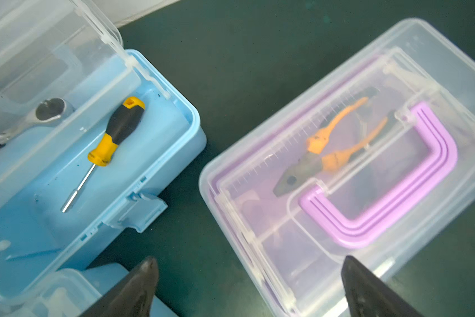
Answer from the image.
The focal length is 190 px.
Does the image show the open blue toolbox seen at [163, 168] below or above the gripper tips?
Above

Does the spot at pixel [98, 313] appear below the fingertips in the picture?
Yes

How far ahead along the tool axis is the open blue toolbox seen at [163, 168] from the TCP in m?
Approx. 0.132 m

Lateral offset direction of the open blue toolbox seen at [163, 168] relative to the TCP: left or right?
Left

